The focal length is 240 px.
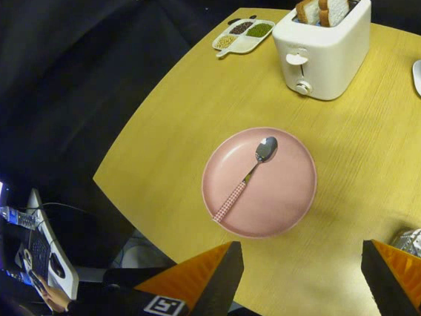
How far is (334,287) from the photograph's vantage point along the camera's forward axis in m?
0.28

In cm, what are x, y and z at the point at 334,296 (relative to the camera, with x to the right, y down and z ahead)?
(15.8, 24.0, 27.1)

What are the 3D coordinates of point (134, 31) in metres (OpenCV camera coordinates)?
(-0.359, -0.549, 0.826)

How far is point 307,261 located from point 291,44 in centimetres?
38.4

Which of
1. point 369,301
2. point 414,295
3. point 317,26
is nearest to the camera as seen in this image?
point 414,295

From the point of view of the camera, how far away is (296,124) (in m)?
0.42

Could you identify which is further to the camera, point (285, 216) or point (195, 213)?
point (195, 213)

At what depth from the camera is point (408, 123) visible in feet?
1.02

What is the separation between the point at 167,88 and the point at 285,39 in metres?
0.40

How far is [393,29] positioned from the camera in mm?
408

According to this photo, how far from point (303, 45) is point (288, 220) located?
12.15 inches

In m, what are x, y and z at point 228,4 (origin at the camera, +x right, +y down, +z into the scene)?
(0.001, -0.651, 0.754)

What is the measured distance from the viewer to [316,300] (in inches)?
11.08

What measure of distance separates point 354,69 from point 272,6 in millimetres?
477

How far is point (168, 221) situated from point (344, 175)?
338 mm

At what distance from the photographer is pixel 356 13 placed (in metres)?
0.28

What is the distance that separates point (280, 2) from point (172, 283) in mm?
836

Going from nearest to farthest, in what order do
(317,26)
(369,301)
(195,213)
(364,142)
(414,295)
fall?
(414,295)
(369,301)
(317,26)
(364,142)
(195,213)

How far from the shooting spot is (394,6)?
0.36 metres

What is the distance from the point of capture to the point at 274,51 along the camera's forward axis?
1.776ft

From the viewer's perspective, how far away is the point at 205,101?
1.815 ft

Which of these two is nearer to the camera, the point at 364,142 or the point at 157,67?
the point at 364,142

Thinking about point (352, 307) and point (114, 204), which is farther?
point (114, 204)
